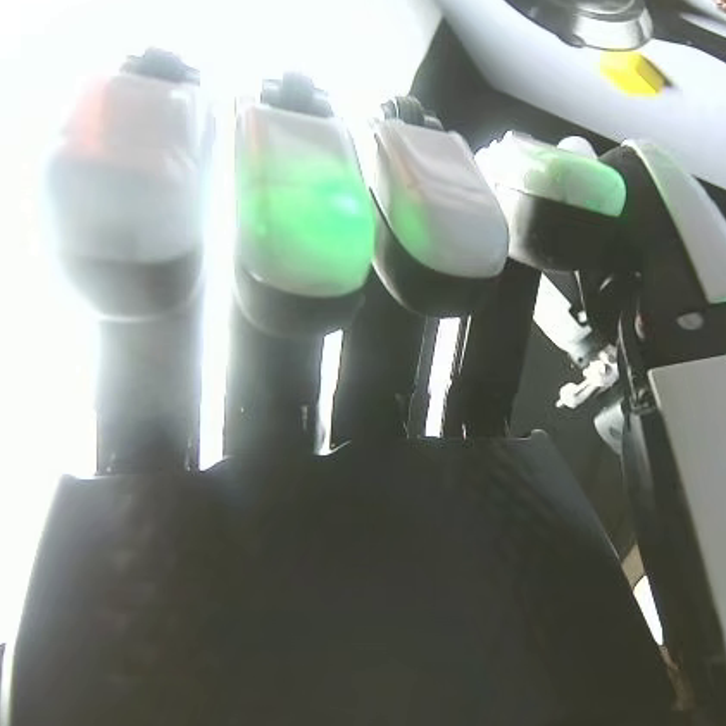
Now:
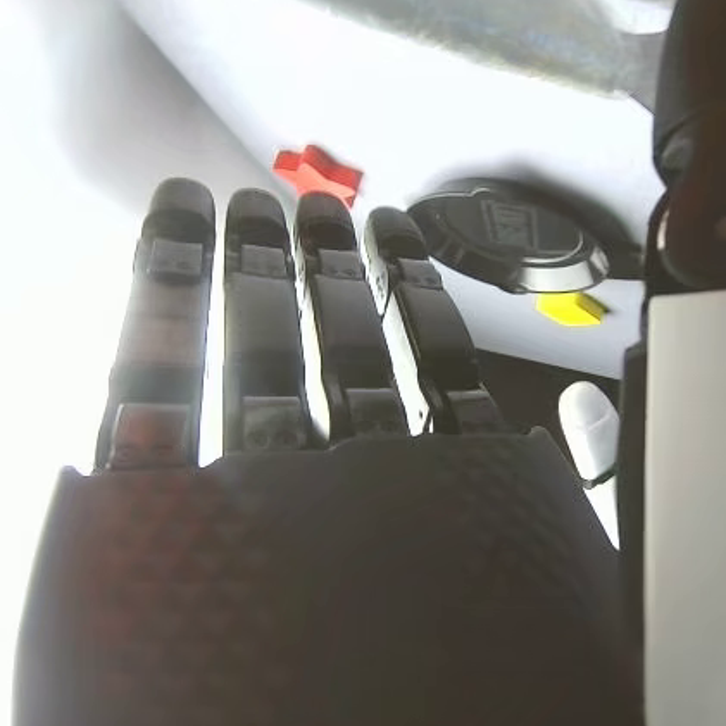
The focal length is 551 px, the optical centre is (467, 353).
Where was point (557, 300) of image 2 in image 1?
[617, 62]
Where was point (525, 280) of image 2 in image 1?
[580, 30]
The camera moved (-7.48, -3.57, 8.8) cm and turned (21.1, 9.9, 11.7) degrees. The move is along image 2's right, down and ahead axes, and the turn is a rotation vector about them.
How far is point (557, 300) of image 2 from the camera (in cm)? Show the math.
In image 1: (617, 62)
Lens distortion: small
Corrected for the turn = (617, 62) rotated by (-21.1, -9.9, -11.7) degrees = (473, 279)
Disparity in x = 473 - 557 = -84 px
Pixels from centre = 473 - 467 = 6 px
Depth = (focal length · move right - pixels from centre · move ahead) / disparity = (551 · (-7.48) - 6 · 8.8) / (-84) = (-4121.48 - 52.8) / (-84) = -4174.28 / (-84) = 49.7 cm
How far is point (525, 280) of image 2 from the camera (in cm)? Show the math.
In image 1: (580, 30)
Lens distortion: too large to triangulate
Depth ≈ 46.2 cm
